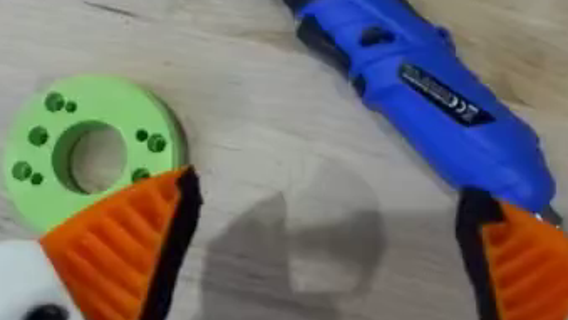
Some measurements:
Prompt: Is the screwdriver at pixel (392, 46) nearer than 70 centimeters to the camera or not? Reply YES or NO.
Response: YES

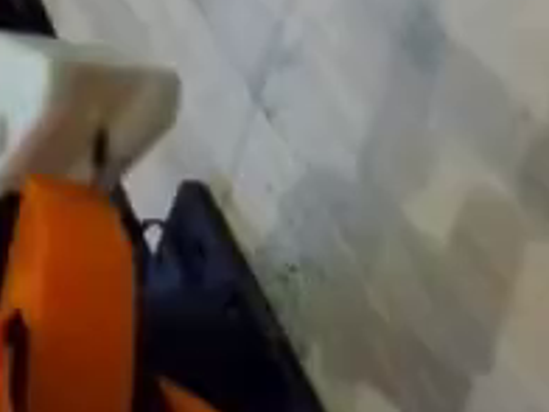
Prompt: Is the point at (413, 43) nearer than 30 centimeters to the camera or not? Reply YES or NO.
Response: NO

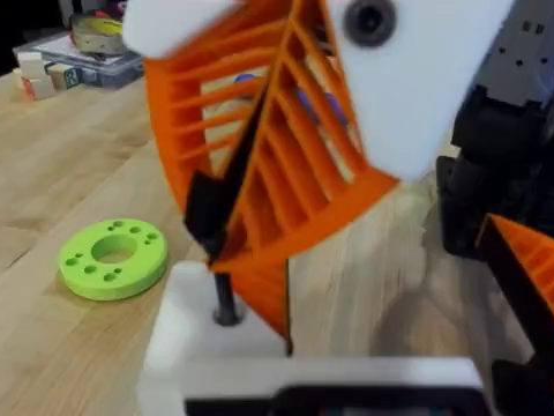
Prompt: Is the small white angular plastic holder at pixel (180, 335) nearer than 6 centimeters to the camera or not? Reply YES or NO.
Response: NO

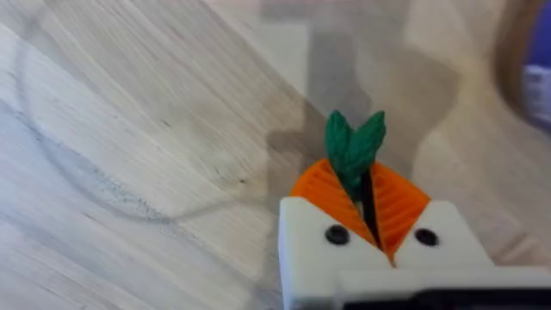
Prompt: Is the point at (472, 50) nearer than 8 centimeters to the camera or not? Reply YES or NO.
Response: NO

